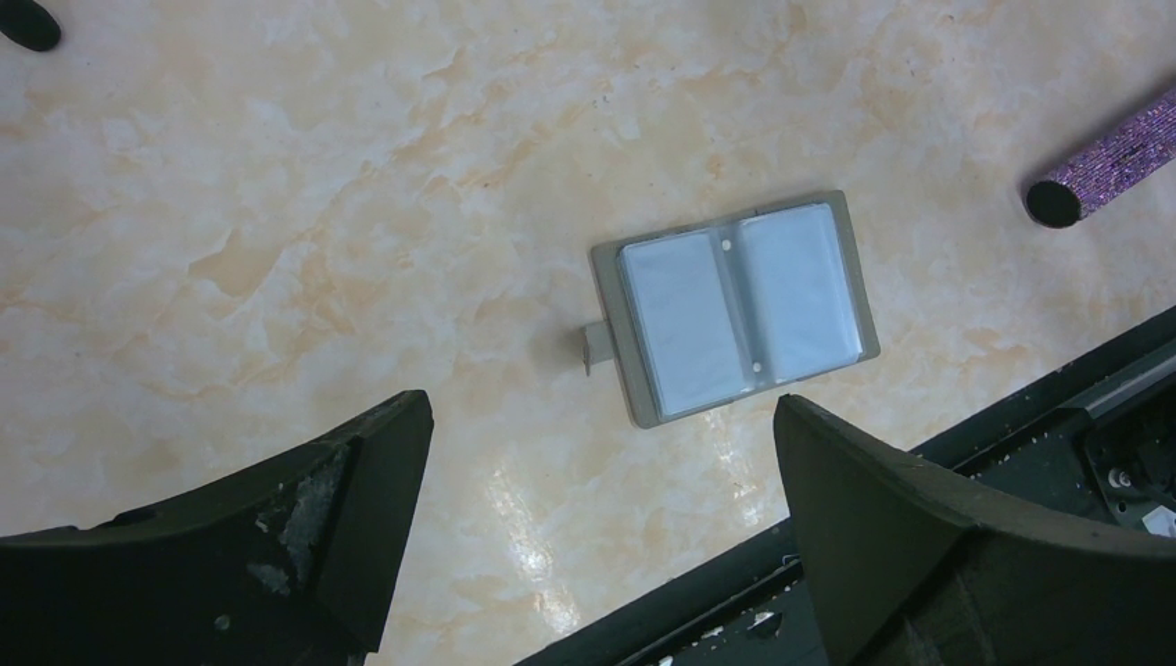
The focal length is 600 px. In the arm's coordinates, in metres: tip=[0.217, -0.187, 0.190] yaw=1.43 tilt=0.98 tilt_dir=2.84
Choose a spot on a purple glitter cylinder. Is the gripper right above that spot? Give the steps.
Purple glitter cylinder: pixel (1133, 151)
Going straight down, the gripper lands at: (521, 399)
Gap right in the image ≈ 0.386 m
Gap up in the image ≈ 0.158 m
Image right, in the arm's axes = (cos(yaw), sin(yaw)) = (cos(1.43), sin(1.43)) = (0.140, 0.990)
Image up, in the arm's axes = (-sin(yaw), cos(yaw)) = (-0.990, 0.140)
Move = gap right × image right + gap up × image up = 0.386 × (0.140, 0.990) + 0.158 × (-0.990, 0.140) = (-0.102, 0.404) m
Goal = tip + move = (0.217, -0.187) + (-0.102, 0.404) = (0.115, 0.217) m
Distance to move = √((-0.102)² + 0.404²) = 0.417 m
Lined up (within 0.02 m)? 0.417 ≥ 0.02, so no
